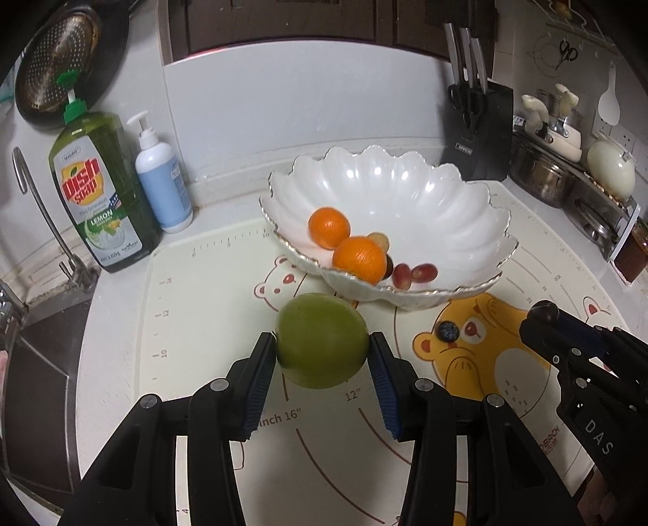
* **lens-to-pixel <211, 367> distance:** 19 centimetres
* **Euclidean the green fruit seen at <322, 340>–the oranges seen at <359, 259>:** 11 centimetres
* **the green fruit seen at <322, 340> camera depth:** 10 centimetres
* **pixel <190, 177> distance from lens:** 34 centimetres
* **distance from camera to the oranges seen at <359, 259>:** 20 centimetres
